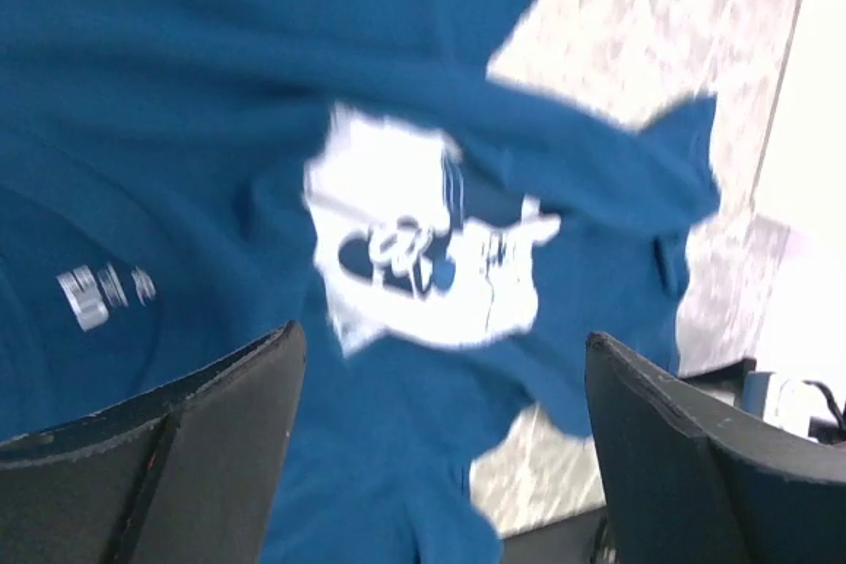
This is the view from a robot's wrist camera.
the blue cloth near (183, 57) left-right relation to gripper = Left
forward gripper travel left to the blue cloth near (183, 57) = 5.2in
